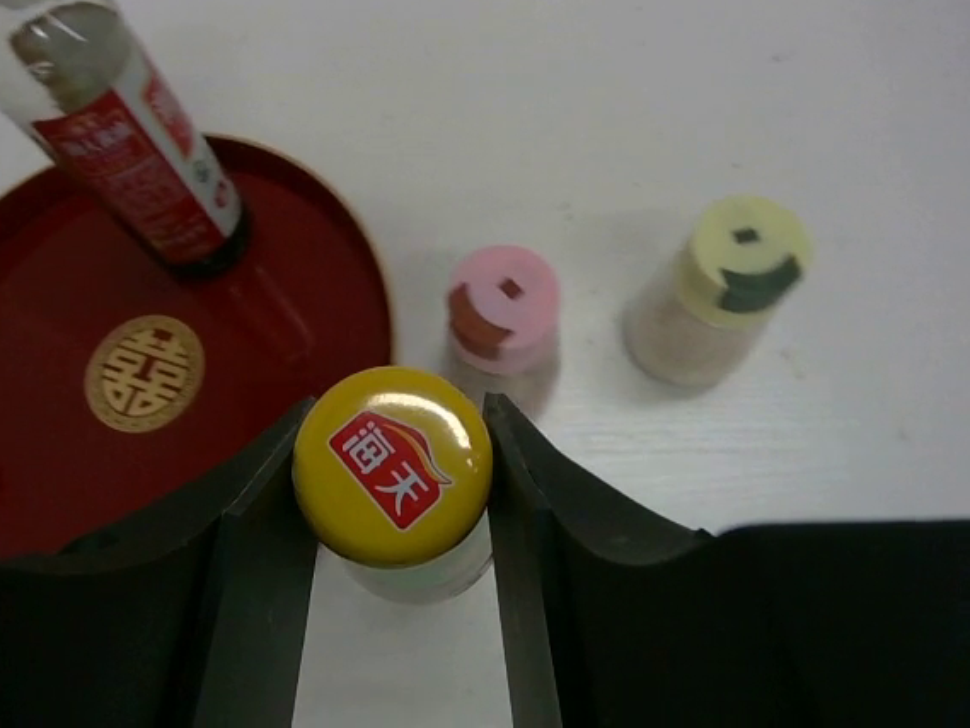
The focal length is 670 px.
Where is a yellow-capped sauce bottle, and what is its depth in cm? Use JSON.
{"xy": [46, 45], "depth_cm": 24.8}
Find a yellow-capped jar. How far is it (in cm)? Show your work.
Location: (392, 471)
Edges: (295, 482), (487, 486)
Apparent size = √((487 - 295)² + (486 - 482)²) = 192 px
Actual size ≈ 3.1 cm
Depth = focal length × actual size / apparent size = 670 × 3.1 / 192 = 10.8 cm
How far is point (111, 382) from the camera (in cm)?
38.5
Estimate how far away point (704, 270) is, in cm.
26.7
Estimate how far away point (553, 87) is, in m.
0.438
